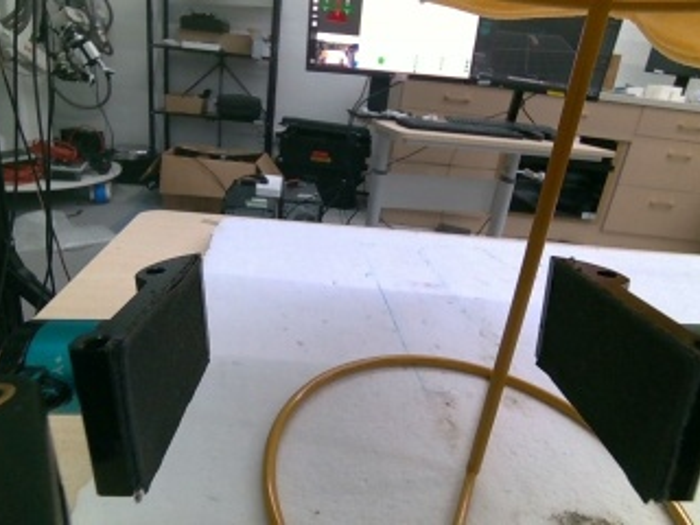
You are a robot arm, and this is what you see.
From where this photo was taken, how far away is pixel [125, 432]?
About 6.6 cm

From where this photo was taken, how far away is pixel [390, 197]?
About 199.6 cm

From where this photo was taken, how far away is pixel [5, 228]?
About 103.6 cm

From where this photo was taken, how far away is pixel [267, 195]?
About 165.2 cm

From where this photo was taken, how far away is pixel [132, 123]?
About 308.5 cm

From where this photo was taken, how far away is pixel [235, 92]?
About 320.2 cm

